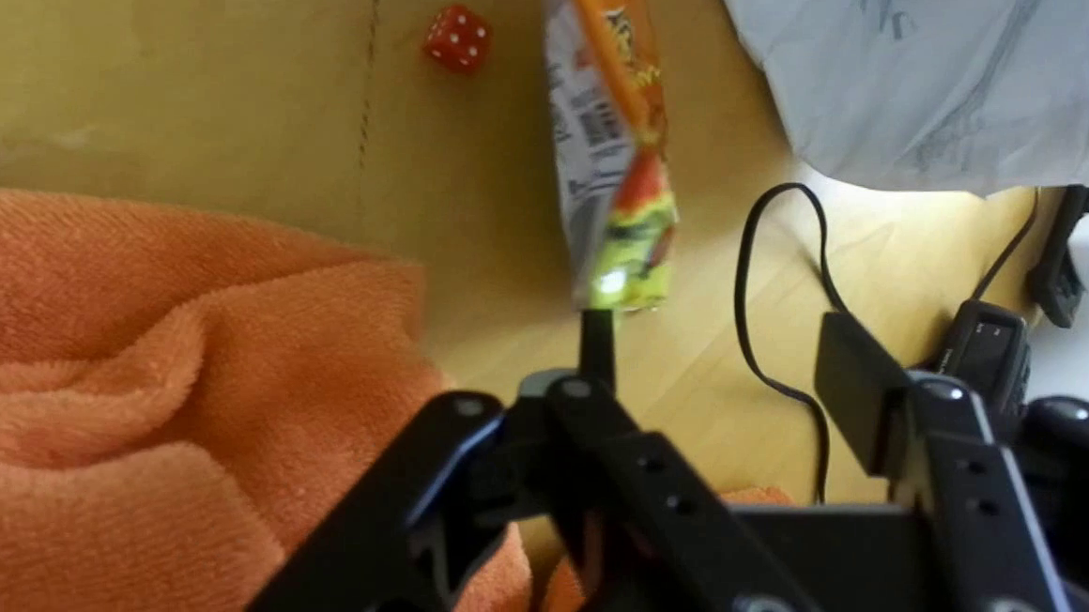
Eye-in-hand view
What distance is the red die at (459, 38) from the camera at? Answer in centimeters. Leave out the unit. 21.8
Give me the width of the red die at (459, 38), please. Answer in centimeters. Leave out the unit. 1.9
